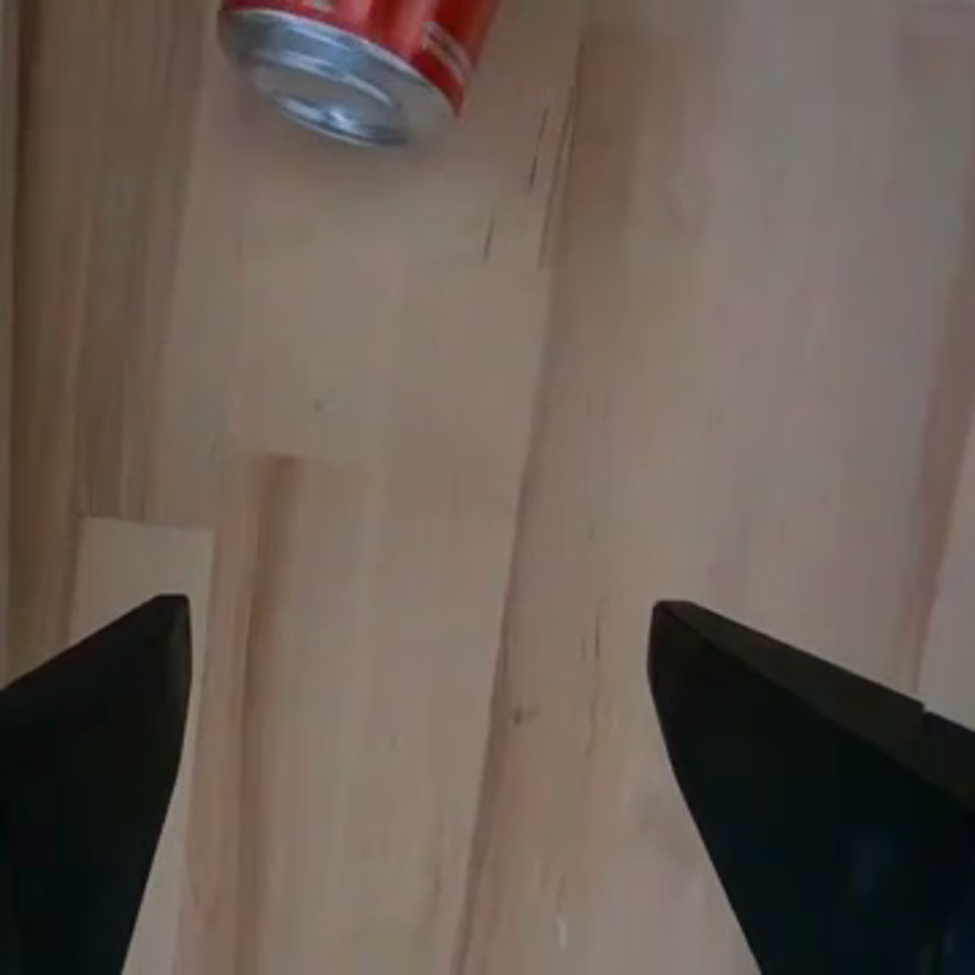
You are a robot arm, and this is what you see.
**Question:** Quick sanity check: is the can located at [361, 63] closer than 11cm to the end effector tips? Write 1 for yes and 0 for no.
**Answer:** 0

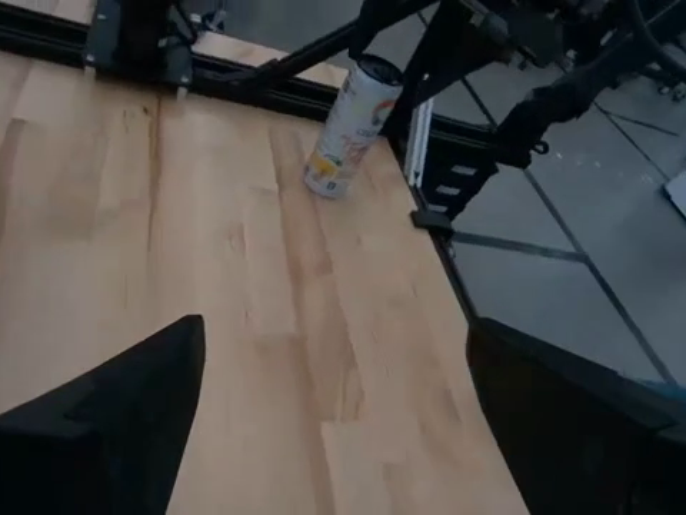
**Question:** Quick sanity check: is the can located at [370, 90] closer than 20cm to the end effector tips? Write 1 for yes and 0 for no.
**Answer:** 0

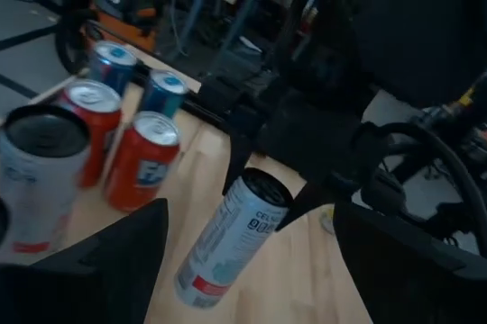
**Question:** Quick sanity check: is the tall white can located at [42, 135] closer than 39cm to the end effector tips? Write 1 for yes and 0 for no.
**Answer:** 1

